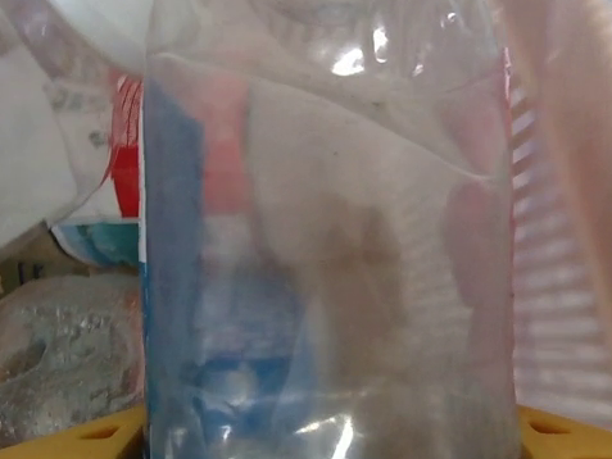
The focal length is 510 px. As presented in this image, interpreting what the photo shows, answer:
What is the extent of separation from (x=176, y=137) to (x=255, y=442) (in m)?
0.05

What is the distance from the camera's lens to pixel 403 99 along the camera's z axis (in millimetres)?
85

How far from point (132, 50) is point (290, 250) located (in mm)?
67

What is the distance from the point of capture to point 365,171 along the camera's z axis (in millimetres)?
81

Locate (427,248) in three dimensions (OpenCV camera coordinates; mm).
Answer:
(19, 3, 80)

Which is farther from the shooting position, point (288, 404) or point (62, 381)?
point (62, 381)

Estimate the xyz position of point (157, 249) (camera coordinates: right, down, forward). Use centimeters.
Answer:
(-2.3, 0.3, 7.8)

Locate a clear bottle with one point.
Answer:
[331, 255]

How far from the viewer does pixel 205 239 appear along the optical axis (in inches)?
3.05

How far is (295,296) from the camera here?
7.8 centimetres

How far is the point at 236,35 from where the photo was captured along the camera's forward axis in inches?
3.45

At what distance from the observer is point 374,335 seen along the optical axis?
3.06 inches

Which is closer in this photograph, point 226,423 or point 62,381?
point 226,423

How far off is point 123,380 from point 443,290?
83mm

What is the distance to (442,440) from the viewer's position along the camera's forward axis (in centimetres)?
7.4

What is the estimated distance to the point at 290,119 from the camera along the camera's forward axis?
0.269 feet

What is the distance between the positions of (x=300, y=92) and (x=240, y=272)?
3.1 cm
